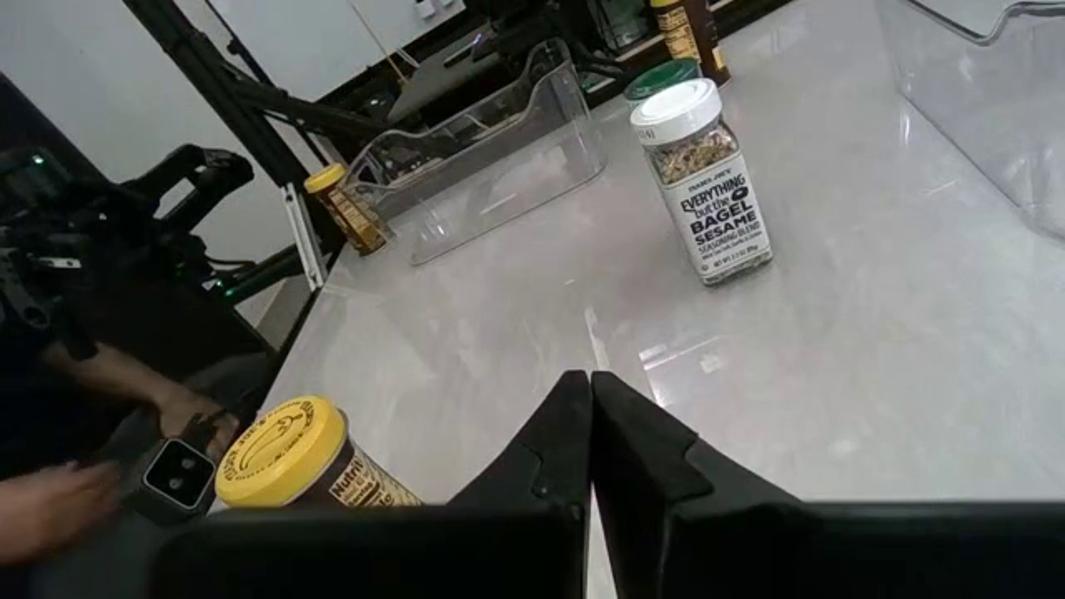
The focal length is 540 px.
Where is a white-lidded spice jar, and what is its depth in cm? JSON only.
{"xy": [686, 135], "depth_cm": 26.0}
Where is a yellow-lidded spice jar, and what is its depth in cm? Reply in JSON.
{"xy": [293, 463], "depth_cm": 18.5}
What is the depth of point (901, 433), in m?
0.202
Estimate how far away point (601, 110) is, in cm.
63.9
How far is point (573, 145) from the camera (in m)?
0.516
